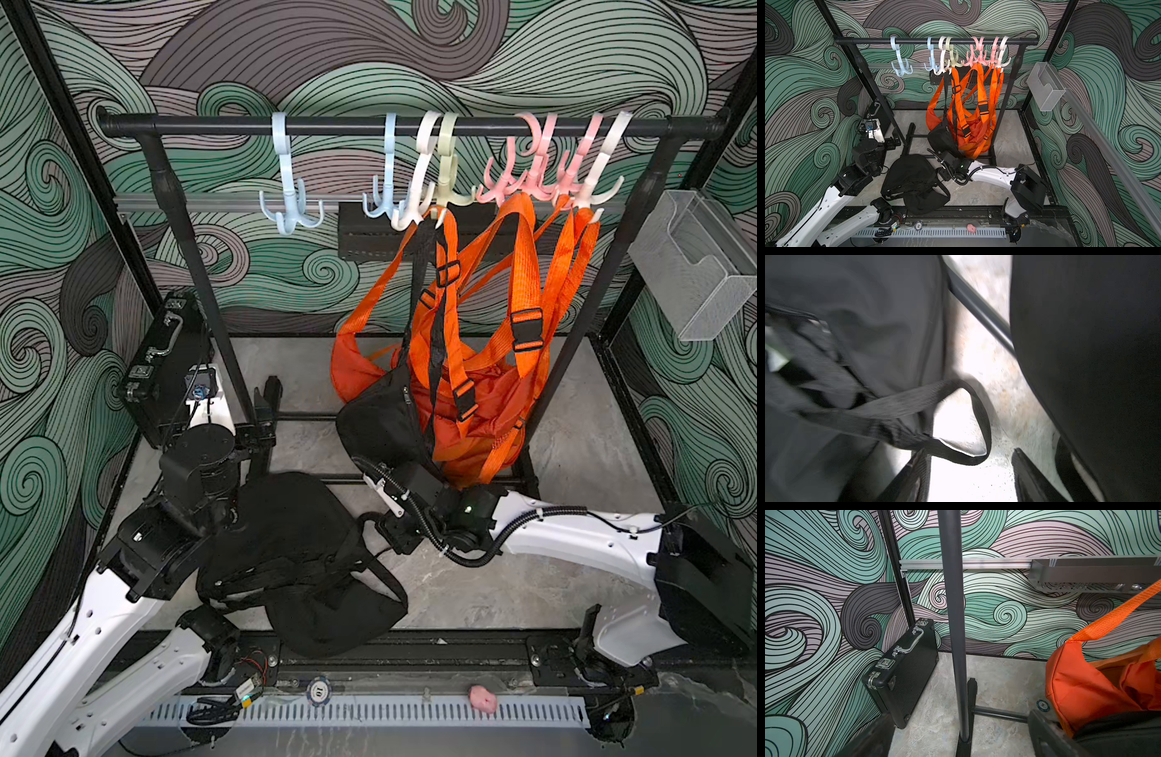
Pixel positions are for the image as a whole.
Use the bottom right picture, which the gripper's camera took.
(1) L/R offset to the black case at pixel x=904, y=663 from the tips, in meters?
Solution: It comes to 0.151 m left.
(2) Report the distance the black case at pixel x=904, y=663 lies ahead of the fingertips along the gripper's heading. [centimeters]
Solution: It's 24.0 cm.
